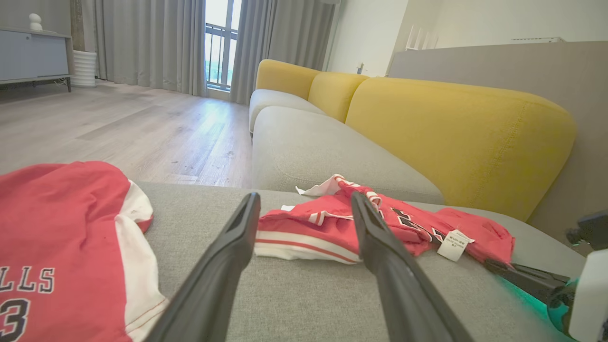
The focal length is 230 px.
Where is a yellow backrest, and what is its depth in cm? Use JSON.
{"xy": [484, 138], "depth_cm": 66.7}
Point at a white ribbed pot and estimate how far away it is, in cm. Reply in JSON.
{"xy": [83, 79], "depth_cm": 226.5}
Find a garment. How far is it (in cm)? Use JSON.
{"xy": [305, 231], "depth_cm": 24.2}
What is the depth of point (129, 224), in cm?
21.9
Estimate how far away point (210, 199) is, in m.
0.336
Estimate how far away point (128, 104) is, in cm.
208.2
